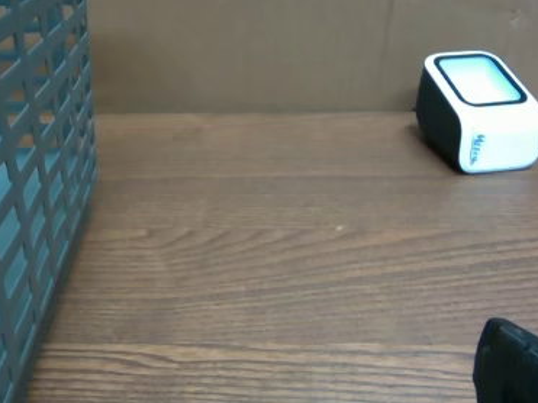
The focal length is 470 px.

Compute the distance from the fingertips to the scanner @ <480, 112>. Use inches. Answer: 18 in.
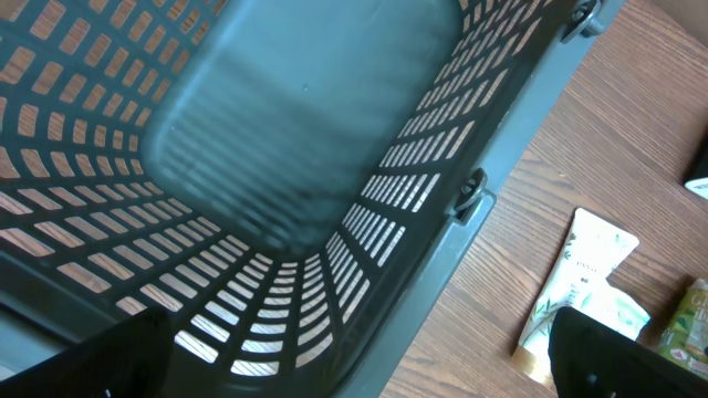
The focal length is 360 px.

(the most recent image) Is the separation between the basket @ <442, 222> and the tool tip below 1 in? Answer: No.
